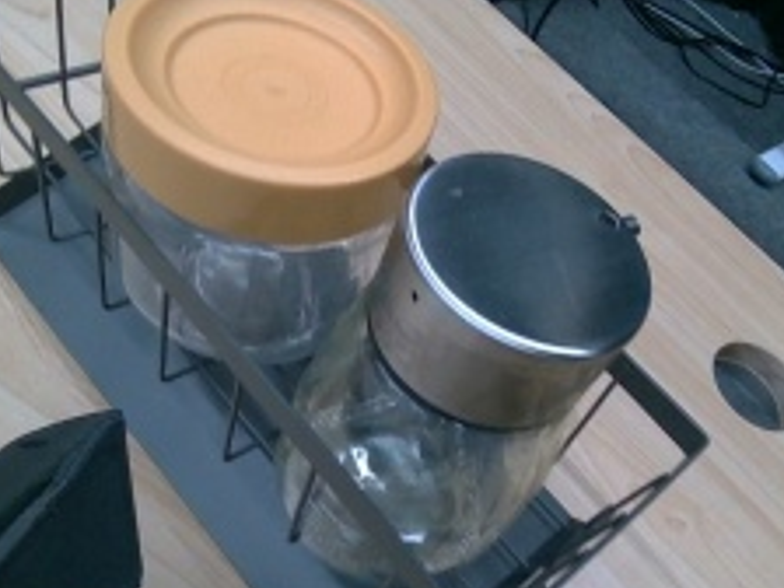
- To find the shiny steel lid at (512,288) in the image after spotting the orange plastic lid at (271,85), should I look left or right?
- right
- If a sheet slid horizontally across the camera's lens and covered the orange plastic lid at (271,85) before the shiny steel lid at (512,288), which side did it come in from, left or right?
- left
